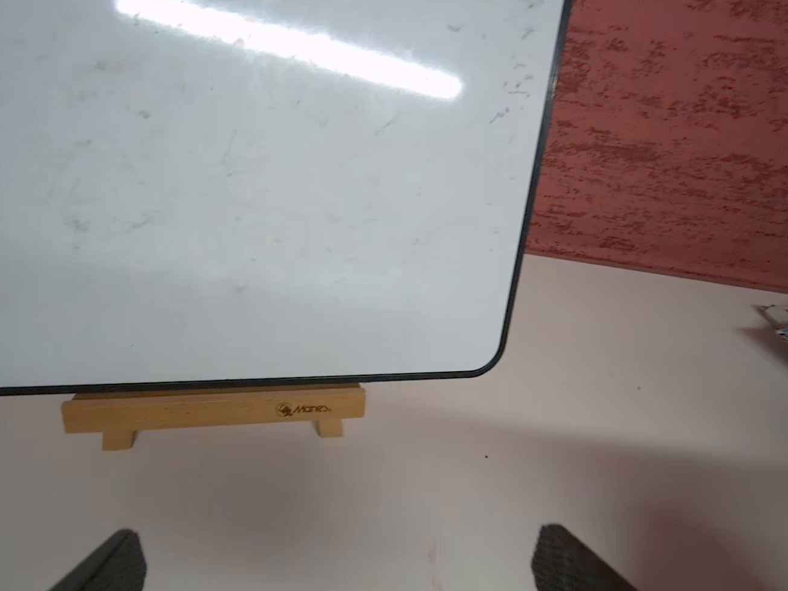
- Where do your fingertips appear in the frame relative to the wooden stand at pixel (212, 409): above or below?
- Below.
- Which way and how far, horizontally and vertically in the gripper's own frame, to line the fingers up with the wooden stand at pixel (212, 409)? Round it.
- 8 centimetres left; 8 centimetres down.
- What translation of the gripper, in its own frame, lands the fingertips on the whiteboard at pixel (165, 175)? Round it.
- 10 centimetres left; 5 centimetres up; 18 centimetres forward.
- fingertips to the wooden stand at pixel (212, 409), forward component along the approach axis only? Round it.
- ~15 centimetres.
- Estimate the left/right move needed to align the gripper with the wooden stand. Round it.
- 8 centimetres left.
